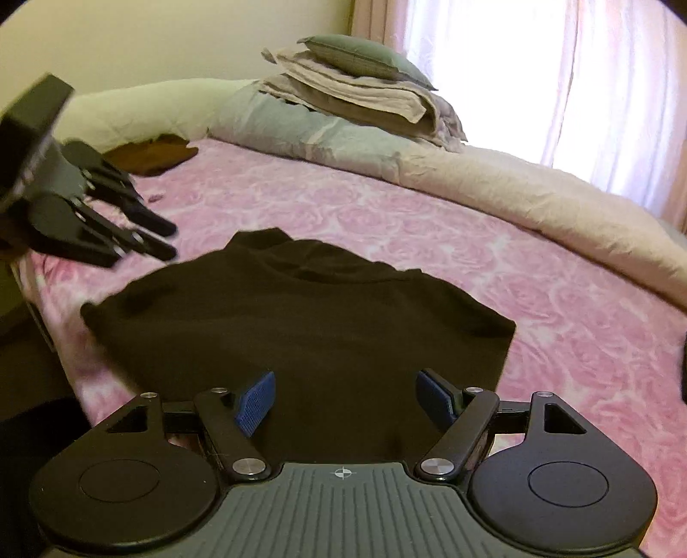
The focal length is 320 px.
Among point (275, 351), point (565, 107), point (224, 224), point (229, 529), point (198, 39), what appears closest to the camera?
point (229, 529)

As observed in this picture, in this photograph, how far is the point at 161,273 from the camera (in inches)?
11.27

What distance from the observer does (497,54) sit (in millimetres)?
1197

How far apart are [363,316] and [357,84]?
34.72 inches

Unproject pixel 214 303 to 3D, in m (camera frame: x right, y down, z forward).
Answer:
(-0.111, 0.005, 0.271)

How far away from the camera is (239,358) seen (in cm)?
20.7

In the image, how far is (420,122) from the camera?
2.598ft

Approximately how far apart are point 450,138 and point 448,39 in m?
1.02

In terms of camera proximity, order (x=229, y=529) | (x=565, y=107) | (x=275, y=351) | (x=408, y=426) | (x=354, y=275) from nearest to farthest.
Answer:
1. (x=229, y=529)
2. (x=408, y=426)
3. (x=275, y=351)
4. (x=354, y=275)
5. (x=565, y=107)

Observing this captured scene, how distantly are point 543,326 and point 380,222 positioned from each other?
1.041 feet

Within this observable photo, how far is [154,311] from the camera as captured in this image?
0.821 feet

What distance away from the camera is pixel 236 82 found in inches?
41.42

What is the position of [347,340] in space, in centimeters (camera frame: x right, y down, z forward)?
(0.5, 3.1, 23.5)

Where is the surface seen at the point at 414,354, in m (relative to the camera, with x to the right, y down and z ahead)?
(0.054, 0.041, 0.231)

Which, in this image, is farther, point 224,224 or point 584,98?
point 584,98

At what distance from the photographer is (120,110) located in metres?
0.78

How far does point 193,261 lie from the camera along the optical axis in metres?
0.32

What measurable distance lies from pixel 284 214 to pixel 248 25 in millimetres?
1297

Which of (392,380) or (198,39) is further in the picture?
(198,39)

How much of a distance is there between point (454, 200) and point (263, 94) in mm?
773

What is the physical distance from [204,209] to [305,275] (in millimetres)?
323

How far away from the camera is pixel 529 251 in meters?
0.52
